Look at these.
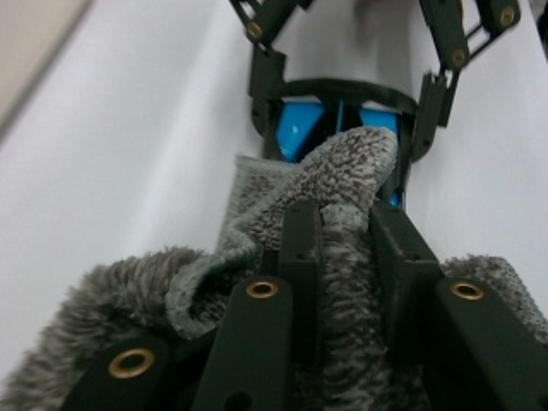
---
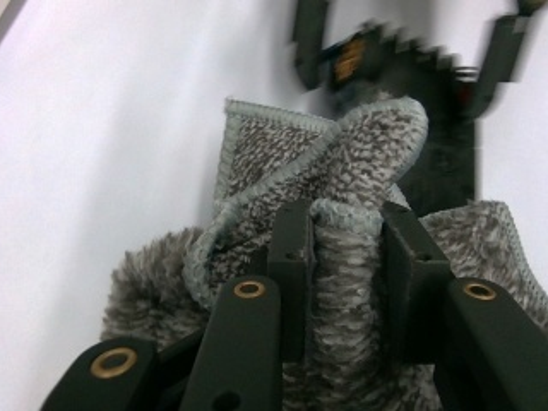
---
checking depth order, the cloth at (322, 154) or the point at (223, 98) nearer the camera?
the cloth at (322, 154)
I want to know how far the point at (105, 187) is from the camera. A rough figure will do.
18 cm
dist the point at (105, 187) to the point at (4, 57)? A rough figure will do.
9 cm
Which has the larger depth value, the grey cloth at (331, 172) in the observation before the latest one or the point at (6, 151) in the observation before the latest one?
the point at (6, 151) in the observation before the latest one
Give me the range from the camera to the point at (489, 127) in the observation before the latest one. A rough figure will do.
19 cm
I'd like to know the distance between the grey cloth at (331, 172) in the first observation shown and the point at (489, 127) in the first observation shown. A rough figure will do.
12 cm
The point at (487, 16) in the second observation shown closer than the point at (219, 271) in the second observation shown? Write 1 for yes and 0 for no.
0
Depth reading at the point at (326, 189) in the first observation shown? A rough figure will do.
12 cm
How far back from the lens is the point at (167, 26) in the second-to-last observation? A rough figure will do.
25 cm
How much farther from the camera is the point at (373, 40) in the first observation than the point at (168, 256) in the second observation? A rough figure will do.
12 cm
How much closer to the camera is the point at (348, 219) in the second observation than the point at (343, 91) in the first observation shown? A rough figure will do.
8 cm
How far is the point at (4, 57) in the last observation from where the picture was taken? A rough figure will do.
19 cm
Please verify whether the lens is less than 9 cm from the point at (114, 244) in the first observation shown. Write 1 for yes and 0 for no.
0
